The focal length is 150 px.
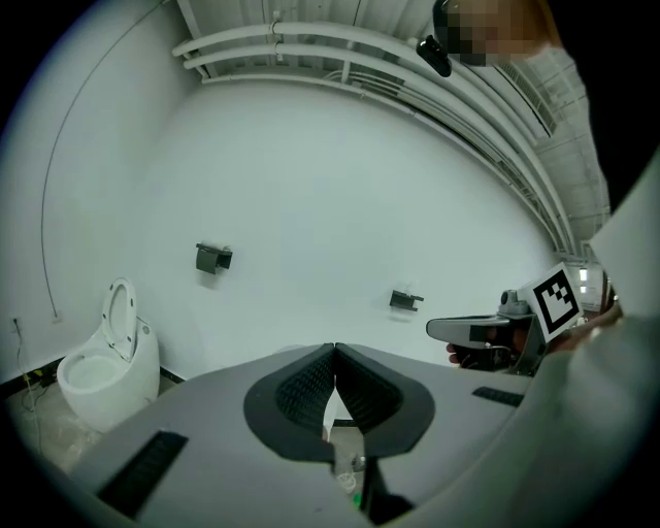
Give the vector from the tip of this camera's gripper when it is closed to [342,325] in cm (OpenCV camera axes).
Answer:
(5.1, 29.4, 76.1)

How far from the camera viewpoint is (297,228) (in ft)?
2.729

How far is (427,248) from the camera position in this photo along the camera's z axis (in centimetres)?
93.4

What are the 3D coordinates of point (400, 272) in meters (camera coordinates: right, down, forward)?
(0.416, 0.044, 0.911)

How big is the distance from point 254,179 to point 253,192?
0.266 ft

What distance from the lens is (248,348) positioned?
2.626ft

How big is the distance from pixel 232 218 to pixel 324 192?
54.9 centimetres

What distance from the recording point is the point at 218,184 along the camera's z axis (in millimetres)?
764

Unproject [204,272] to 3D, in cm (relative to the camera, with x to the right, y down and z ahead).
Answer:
(-75.2, 4.2, 76.6)

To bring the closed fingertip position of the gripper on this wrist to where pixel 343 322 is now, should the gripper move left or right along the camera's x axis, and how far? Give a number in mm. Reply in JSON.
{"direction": "right", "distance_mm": 56}

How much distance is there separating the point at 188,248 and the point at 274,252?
571 mm

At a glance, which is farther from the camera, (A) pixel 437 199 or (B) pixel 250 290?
(A) pixel 437 199

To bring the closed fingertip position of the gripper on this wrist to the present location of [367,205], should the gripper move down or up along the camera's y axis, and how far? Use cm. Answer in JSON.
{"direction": "up", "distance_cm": 40.9}

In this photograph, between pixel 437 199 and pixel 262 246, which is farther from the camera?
pixel 437 199

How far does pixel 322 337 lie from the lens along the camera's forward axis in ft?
2.810

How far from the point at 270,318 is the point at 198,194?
894mm

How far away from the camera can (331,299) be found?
2.825 ft

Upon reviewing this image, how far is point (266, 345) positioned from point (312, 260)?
22.58 inches

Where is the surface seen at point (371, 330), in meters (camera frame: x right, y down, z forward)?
(0.237, 0.395, 0.893)

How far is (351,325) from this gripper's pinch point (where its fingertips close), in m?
0.829

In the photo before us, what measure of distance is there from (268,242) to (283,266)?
0.154 m

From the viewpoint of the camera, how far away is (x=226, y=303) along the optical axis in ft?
2.578

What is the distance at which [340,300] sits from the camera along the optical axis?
34.15 inches

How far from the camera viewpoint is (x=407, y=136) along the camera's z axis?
0.917 meters
